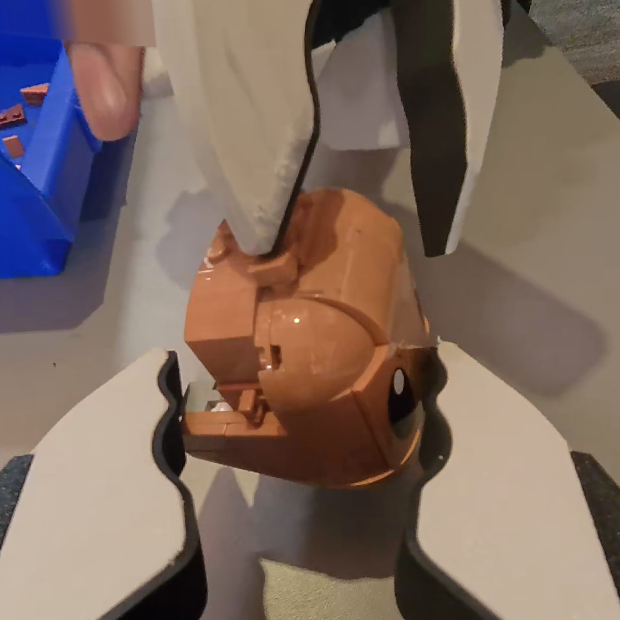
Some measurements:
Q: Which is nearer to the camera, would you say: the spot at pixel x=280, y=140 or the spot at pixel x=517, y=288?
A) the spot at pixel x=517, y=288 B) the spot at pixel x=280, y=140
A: B) the spot at pixel x=280, y=140
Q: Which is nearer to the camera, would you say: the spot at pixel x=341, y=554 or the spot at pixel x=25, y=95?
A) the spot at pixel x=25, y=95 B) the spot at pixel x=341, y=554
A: B) the spot at pixel x=341, y=554
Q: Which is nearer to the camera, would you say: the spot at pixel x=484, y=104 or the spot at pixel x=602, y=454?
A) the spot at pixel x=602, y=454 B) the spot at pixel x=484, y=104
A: B) the spot at pixel x=484, y=104
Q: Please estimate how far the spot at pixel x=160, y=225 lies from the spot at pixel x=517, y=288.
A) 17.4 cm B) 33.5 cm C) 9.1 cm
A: A) 17.4 cm
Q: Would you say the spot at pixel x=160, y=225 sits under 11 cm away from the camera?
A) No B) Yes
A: A) No
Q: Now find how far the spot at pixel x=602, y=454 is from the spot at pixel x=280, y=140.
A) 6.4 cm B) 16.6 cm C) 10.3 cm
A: B) 16.6 cm
